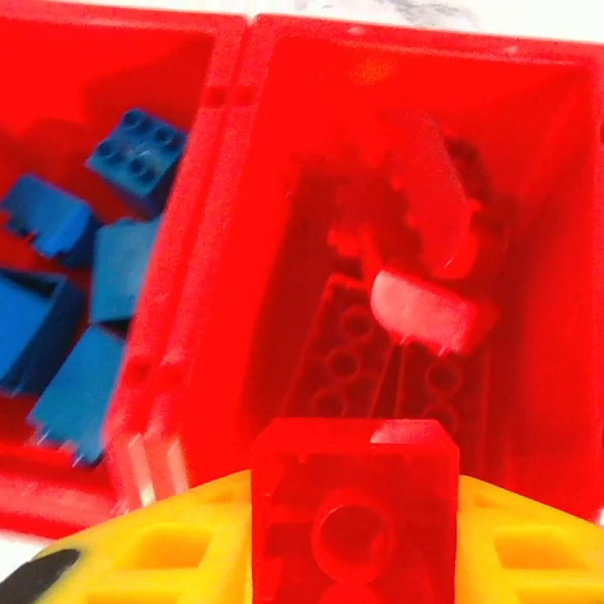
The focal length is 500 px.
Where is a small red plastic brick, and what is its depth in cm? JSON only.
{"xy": [355, 496], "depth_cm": 7.0}
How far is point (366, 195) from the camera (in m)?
0.191
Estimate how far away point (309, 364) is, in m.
0.188
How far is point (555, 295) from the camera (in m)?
0.157
